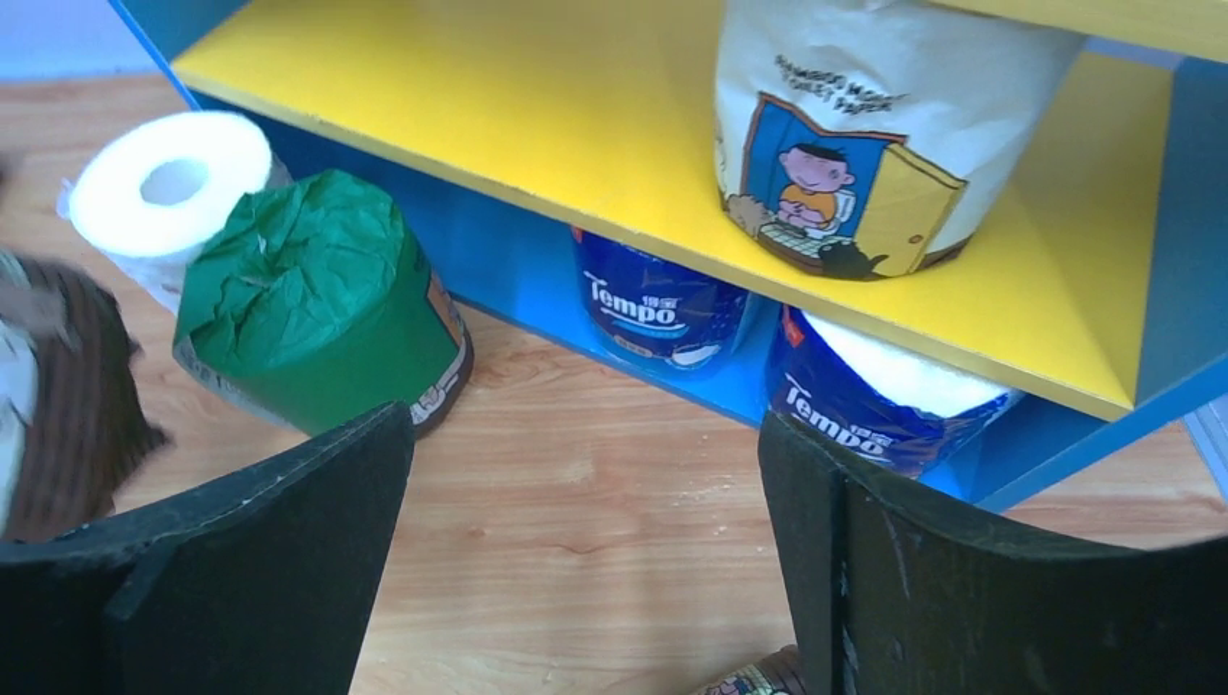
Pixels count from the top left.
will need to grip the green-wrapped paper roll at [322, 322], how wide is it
approximately 150 mm

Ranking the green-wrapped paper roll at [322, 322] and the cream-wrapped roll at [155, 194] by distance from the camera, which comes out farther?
the cream-wrapped roll

